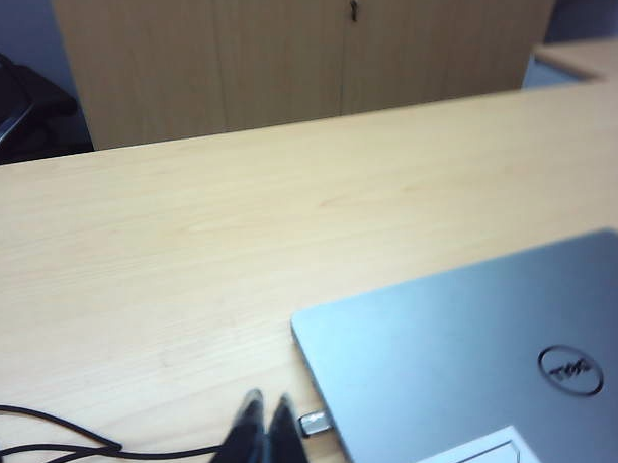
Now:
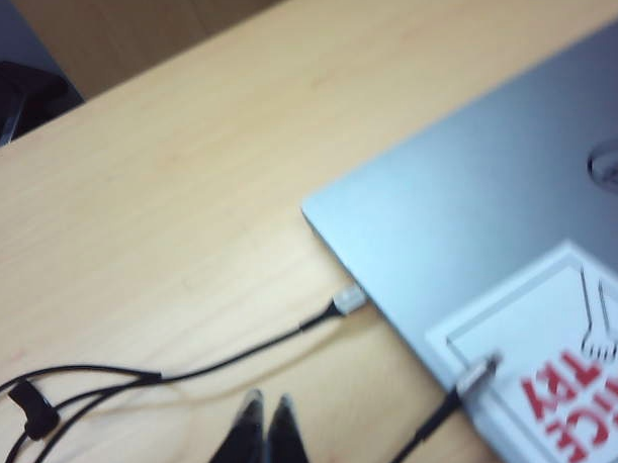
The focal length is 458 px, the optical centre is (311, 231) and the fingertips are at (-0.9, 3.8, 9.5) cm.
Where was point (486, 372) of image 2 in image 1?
out of view
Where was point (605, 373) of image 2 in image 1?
out of view
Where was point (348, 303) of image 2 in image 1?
[314, 427]
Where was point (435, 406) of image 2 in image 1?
out of view
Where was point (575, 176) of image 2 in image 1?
[528, 366]
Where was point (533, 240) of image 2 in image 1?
[485, 413]
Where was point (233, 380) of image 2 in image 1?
out of view
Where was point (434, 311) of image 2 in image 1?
[390, 457]
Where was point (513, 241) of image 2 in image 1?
[468, 410]
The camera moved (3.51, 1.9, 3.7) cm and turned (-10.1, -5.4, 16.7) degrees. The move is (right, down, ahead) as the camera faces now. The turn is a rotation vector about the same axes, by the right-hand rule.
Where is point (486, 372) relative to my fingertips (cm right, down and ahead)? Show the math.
Match in image 1: out of view, so can't triangulate
Depth by eye ≈ 19.9 cm
Right of the camera = (x − centre x) × depth ÷ focal length = (486 − 311) × 19.9 ÷ 458 = 7.6 cm
Down from the camera = (y − centre y) × depth ÷ focal length = (372 − 231) × 19.9 ÷ 458 = 6.1 cm
Offset = (right, down, depth) − fingertips = (7.6, 6.1, 19.9) − (-0.9, 3.8, 9.5) = (8.5, 2.3, 10.4) cm
If I closed now, would that point be between the fingertips? no
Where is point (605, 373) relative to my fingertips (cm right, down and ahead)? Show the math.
Match in image 1: out of view, so can't triangulate
Depth by eye ≈ 19.3 cm
Right of the camera = (x − centre x) × depth ÷ focal length = (605 − 311) × 19.3 ÷ 458 = 12.4 cm
Down from the camera = (y − centre y) × depth ÷ focal length = (373 − 231) × 19.3 ÷ 458 = 6.0 cm
Offset = (right, down, depth) − fingertips = (12.4, 6.0, 19.3) − (-0.9, 3.8, 9.5) = (13.3, 2.2, 9.8) cm
If I closed now, would that point be between the fingertips? no
